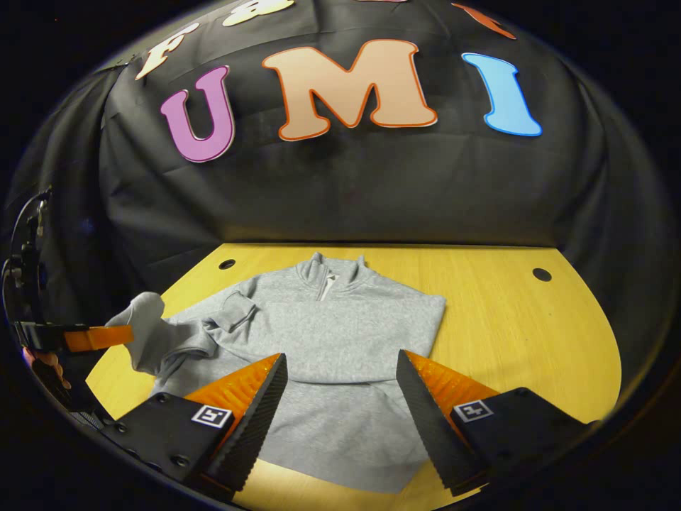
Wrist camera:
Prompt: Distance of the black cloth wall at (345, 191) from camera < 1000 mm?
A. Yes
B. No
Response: A.

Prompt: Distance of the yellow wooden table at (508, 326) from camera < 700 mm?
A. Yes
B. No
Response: A.

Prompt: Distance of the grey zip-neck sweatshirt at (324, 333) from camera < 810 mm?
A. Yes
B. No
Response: A.

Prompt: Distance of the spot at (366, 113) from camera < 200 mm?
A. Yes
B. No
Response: B.

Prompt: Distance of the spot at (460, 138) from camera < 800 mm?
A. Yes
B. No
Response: A.

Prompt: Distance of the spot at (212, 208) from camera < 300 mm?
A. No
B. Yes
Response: A.

